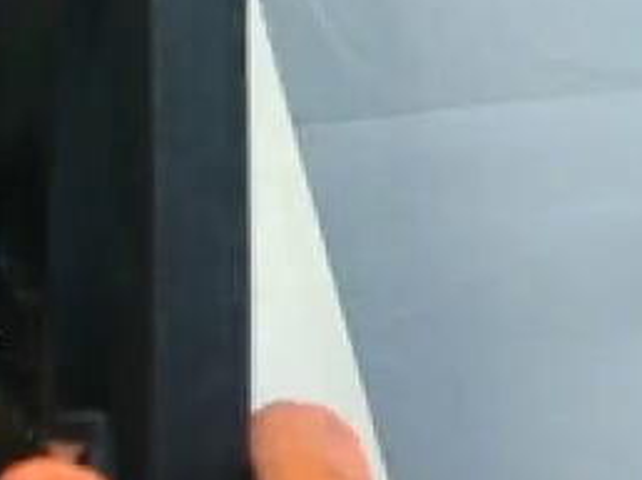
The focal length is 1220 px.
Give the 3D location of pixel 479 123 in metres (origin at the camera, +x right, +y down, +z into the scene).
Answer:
(0.062, -0.047, 0.495)

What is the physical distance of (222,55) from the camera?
0.105 metres

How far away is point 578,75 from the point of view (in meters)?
0.463

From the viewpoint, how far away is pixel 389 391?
58.1 centimetres

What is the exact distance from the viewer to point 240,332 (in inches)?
4.12

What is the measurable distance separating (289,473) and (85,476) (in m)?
0.017

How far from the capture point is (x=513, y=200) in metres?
0.502

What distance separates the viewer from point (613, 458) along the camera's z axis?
530mm

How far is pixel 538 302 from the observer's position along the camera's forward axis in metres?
0.517

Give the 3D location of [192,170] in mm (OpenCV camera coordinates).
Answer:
(-11, -6, 104)

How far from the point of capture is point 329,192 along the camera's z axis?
549 millimetres

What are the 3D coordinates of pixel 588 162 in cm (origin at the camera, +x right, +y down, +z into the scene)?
(10.0, -2.9, 47.6)

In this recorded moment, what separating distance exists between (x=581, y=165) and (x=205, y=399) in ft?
1.288

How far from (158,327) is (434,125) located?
41.2 centimetres

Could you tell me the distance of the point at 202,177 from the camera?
104 millimetres
